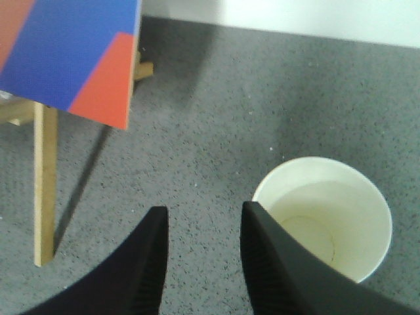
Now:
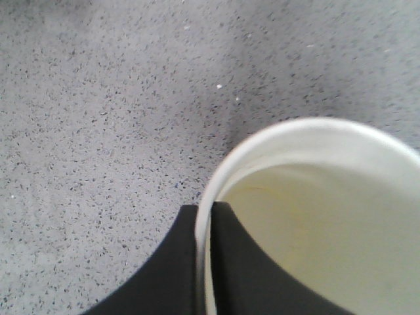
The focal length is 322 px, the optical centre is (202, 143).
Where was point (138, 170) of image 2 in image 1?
[216, 198]
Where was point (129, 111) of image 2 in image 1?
[212, 161]
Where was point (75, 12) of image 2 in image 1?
[181, 101]
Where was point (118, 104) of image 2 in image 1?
[205, 156]
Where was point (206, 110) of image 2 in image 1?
[262, 163]
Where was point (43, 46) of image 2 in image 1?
[159, 120]
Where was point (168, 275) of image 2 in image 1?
on the gripper
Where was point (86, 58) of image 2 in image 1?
[186, 128]
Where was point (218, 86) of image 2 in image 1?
[271, 148]
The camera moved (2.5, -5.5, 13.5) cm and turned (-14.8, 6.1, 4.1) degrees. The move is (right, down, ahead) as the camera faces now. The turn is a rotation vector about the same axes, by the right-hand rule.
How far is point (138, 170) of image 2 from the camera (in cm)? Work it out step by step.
Same point in image 1: (216, 198)
Lens distortion: small
Corrected for the turn = (216, 198) rotated by (14.8, -6.1, -4.1) degrees = (182, 114)
Shift in y = 114 - 170 = -56 px
Pixels from centre = 114 - 143 = -29 px
Depth = (focal length * move down - pixels from centre * move ahead) / shift = (322 * (-5.5) - (-29) * 13.5) / (-56) = (-1771 - (-391.5)) / (-56) = -1379.5 / (-56) = 24.6 cm
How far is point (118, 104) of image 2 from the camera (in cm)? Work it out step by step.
Same point in image 1: (205, 156)
Lens distortion: small
Corrected for the turn = (205, 156) rotated by (14.8, -6.1, -4.1) degrees = (168, 73)
Shift in x = 168 - 118 = 50 px
Pixels from centre = 168 - 202 = -34 px
Depth = (focal length * move right - pixels from centre * move ahead) / shift = (322 * 2.5 - (-34) * 13.5) / 50 = (805 - (-459)) / 50 = 1264 / 50 = 25.3 cm
